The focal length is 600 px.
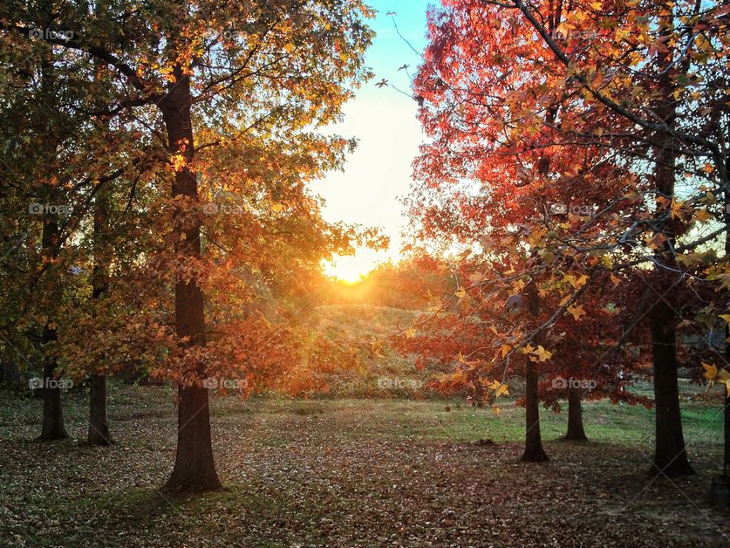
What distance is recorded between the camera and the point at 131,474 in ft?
54.2

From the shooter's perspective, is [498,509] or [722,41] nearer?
[722,41]

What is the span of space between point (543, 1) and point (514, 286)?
10.9m

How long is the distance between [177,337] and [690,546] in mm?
10232

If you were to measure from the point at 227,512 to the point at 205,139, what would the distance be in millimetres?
9101

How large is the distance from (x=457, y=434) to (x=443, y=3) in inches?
657

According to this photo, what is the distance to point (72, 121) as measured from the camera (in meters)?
12.0

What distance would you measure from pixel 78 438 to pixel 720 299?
21701mm

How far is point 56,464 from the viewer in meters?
18.1

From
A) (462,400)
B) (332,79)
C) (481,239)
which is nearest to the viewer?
(481,239)

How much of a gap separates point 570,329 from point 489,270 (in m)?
10.7

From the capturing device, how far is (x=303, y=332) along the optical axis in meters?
12.5

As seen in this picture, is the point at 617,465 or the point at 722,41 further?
the point at 617,465

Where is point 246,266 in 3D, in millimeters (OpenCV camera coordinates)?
(-2920, -186, 14922)

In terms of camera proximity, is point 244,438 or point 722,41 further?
point 244,438

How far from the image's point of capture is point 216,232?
1234 cm

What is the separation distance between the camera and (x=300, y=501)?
1367 centimetres

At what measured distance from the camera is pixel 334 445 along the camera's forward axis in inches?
875

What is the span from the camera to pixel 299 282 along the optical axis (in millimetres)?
14741

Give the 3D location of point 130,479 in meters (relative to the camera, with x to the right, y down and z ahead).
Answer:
(-6.04, 5.29, 15.80)

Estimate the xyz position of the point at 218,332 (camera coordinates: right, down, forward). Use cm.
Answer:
(-318, 126, 1320)

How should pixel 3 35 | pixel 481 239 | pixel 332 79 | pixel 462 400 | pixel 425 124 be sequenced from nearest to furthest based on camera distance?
pixel 481 239 → pixel 3 35 → pixel 332 79 → pixel 425 124 → pixel 462 400

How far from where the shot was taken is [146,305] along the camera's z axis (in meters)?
13.1
